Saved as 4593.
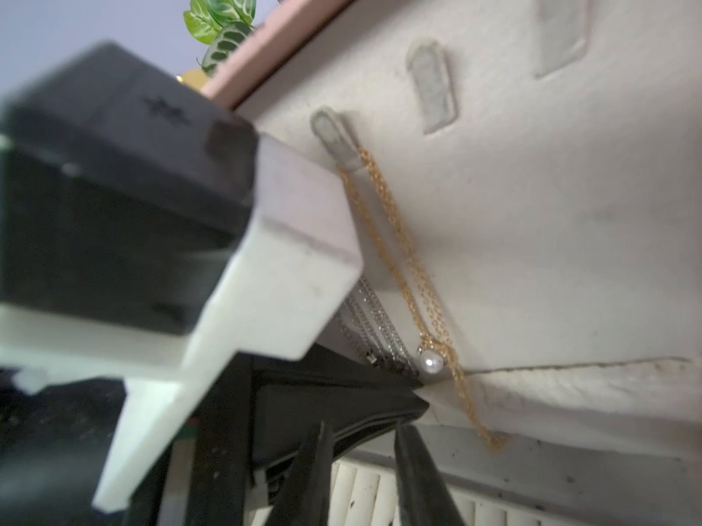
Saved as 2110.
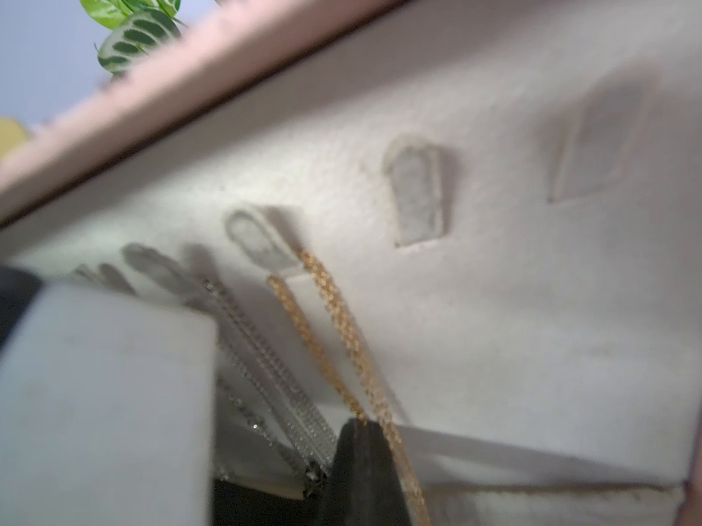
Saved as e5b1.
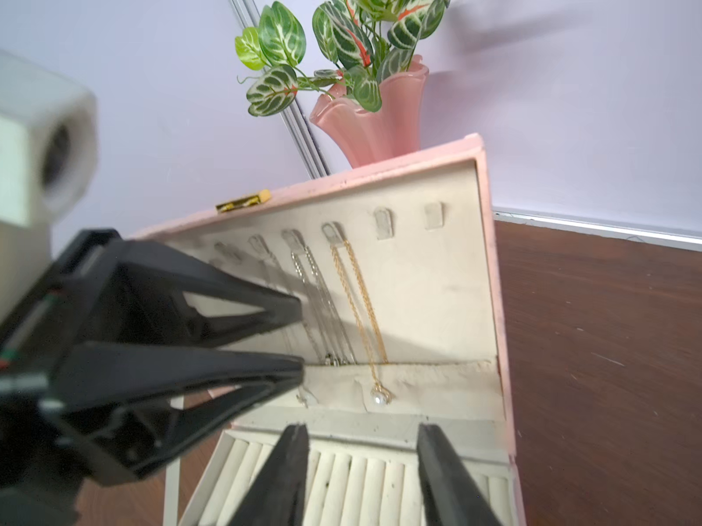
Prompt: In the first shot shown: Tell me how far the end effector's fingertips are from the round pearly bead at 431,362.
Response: 60 mm from the fingertips.

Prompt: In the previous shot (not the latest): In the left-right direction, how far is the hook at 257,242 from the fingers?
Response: Estimate: 20 mm left.

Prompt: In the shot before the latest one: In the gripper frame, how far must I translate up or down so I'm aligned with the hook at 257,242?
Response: 63 mm up relative to the gripper axis.

